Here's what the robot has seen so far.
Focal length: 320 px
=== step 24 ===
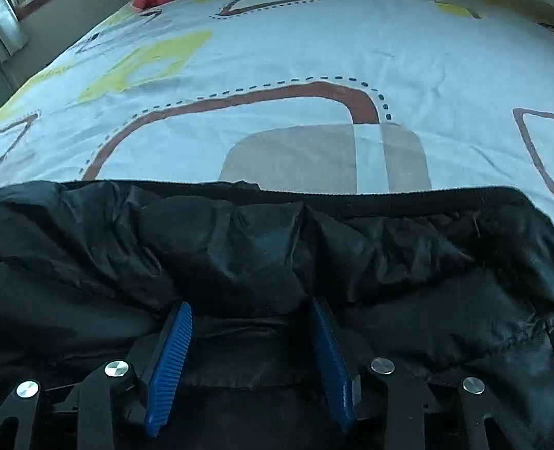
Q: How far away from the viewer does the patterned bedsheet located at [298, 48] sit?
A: Roughly 30.9 cm
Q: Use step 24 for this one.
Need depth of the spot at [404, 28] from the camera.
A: Roughly 32.6 cm
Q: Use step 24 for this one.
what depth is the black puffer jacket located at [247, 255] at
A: Roughly 11.9 cm
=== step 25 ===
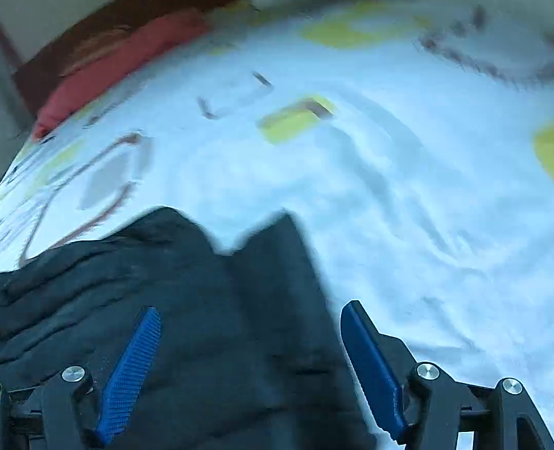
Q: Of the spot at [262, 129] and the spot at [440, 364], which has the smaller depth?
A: The spot at [440, 364]
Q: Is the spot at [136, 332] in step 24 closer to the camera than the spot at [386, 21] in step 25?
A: Yes
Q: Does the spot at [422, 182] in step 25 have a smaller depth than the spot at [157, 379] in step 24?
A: No
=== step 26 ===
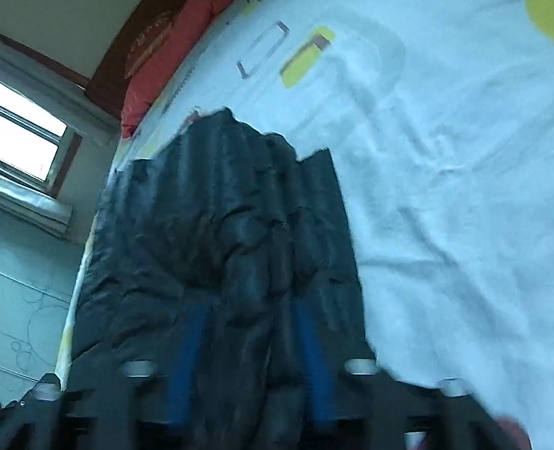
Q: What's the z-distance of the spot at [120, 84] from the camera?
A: Roughly 156.9 cm
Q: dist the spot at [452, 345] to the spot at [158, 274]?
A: Roughly 13.0 cm
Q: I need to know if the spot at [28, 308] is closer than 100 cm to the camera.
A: No
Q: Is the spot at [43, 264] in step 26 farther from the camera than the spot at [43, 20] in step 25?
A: Yes
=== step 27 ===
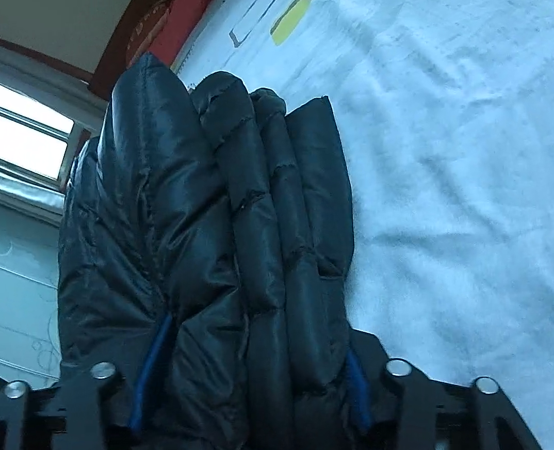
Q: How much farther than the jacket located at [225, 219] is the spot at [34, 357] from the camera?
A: Roughly 143.3 cm
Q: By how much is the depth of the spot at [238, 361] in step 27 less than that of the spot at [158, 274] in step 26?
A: 4.4 cm
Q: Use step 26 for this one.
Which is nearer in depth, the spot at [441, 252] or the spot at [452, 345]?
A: The spot at [452, 345]
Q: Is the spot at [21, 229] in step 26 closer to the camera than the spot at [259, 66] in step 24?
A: No
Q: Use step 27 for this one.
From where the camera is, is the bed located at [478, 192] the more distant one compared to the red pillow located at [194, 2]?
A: No
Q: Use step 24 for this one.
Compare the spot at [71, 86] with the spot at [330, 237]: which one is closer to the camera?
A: The spot at [330, 237]
